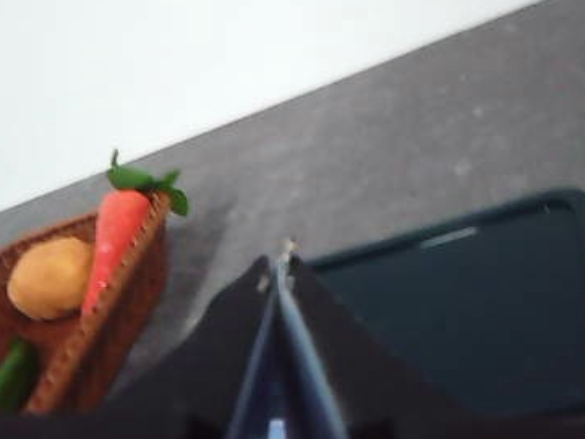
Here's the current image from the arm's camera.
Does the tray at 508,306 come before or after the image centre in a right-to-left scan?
before
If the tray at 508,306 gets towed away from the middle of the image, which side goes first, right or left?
right
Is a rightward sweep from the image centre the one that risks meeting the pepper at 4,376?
no
